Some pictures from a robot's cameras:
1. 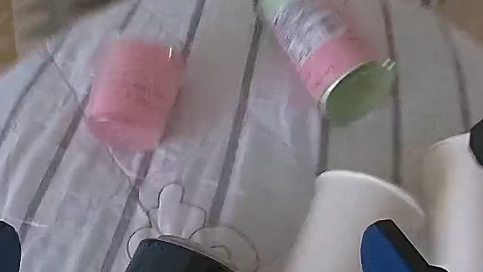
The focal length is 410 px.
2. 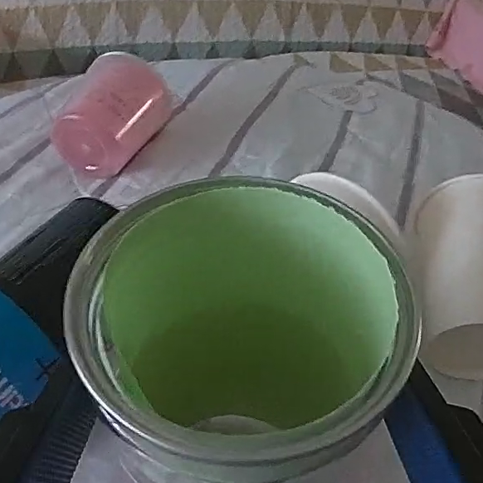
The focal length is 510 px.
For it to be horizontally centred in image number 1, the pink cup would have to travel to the right.
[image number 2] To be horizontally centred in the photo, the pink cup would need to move right.
